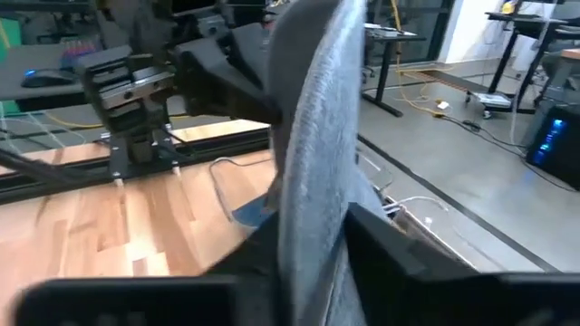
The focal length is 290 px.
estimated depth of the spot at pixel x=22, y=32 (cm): 286.3
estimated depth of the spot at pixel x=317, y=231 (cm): 7.9
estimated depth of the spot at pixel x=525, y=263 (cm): 157.9
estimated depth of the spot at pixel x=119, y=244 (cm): 44.0
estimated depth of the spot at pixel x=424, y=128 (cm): 295.9
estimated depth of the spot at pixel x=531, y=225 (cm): 183.1
